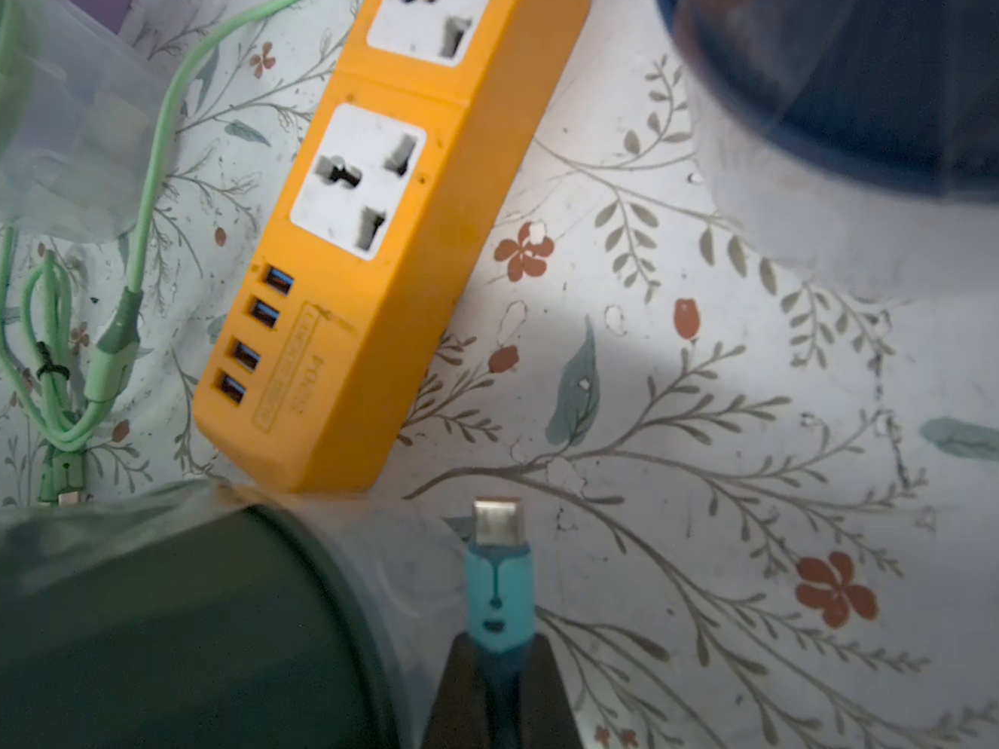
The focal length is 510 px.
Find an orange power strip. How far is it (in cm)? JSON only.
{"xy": [475, 8], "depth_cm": 12.8}
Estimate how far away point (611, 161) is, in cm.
13.8
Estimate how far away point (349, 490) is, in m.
0.145
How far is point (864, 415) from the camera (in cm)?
10.8
